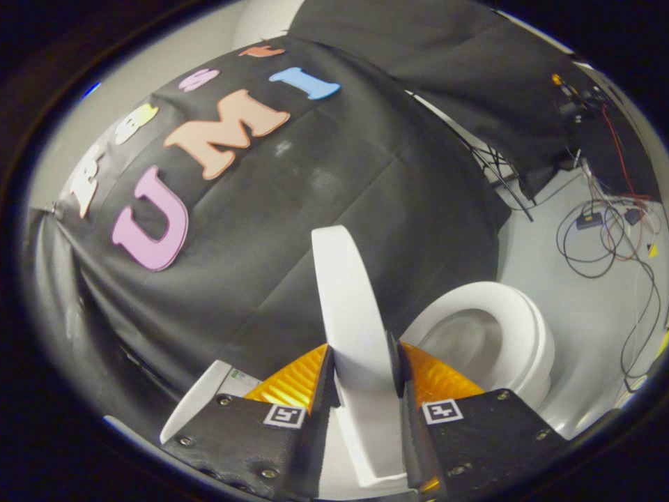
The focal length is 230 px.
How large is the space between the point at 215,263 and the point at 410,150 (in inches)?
29.73

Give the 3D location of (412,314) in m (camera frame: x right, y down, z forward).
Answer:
(0.255, 0.242, 0.696)

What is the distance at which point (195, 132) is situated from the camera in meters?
0.566

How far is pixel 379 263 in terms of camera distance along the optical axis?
667 mm

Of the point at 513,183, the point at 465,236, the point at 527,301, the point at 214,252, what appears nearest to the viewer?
the point at 527,301

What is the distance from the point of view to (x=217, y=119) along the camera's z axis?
0.583 m

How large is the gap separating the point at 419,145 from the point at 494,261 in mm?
627

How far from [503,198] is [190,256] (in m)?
1.494

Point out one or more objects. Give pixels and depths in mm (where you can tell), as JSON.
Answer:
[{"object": "black draped cloth booth wall", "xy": [303, 231], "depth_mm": 646}, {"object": "white flat-topped cistern", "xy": [201, 400]}, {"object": "white oval toilet seat", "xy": [519, 313], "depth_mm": 205}, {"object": "pale floor", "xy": [582, 328]}, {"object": "smooth white plastic toilet lid", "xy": [348, 306]}]

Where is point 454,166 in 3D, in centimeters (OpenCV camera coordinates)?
(45.7, -38.7, 75.0)

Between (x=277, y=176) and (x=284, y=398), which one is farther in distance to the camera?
(x=277, y=176)

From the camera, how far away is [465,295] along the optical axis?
1.025 ft

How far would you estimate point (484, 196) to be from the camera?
820mm

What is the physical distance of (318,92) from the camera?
2.138ft

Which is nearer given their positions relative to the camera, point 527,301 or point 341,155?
point 527,301

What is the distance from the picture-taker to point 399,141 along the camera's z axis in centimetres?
68.3

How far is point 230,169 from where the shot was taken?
0.613 meters

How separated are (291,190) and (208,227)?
0.281 m
